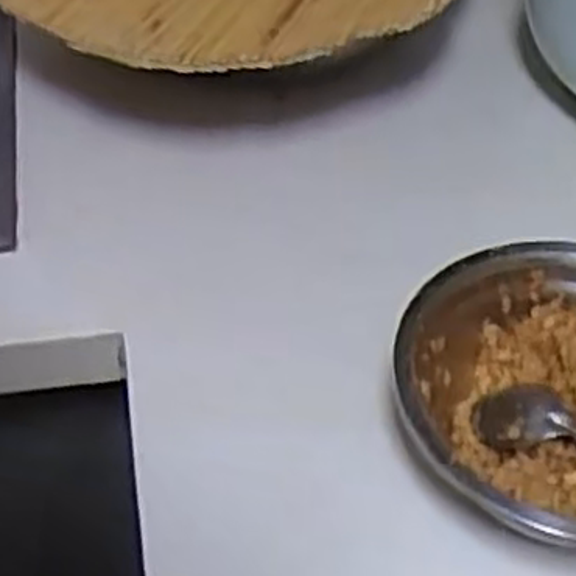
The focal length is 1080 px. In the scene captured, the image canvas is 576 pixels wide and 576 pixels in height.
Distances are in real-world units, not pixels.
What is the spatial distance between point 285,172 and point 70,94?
16.7cm

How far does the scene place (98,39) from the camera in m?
0.595

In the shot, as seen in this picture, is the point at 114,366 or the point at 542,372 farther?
the point at 114,366

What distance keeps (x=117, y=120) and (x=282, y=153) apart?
0.382 ft

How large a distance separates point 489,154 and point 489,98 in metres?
0.061

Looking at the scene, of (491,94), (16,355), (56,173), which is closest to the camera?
(16,355)

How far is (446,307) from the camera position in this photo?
52.5cm

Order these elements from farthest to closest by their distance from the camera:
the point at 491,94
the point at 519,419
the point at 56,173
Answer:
1. the point at 491,94
2. the point at 56,173
3. the point at 519,419

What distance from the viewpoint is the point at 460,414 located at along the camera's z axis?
53.8cm

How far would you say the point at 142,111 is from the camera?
2.424 ft

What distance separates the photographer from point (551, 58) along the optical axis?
718 mm

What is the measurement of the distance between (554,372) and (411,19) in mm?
229

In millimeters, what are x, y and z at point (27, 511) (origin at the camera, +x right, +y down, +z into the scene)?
(-158, 136, 676)

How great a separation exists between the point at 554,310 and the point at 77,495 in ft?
1.035

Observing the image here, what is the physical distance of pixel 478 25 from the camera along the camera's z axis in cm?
80.1

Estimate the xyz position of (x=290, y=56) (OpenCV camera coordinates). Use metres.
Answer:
(0.001, -0.129, 0.602)

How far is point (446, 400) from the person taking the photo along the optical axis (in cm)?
53.8

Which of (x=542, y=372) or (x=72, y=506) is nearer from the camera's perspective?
(x=542, y=372)

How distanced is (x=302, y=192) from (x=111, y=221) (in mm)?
117

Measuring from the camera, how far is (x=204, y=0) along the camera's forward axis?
630 millimetres

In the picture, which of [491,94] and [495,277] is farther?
[491,94]

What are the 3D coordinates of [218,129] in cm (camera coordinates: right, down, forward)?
(-4.6, -10.6, 72.9)

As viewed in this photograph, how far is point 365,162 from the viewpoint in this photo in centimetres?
68.6
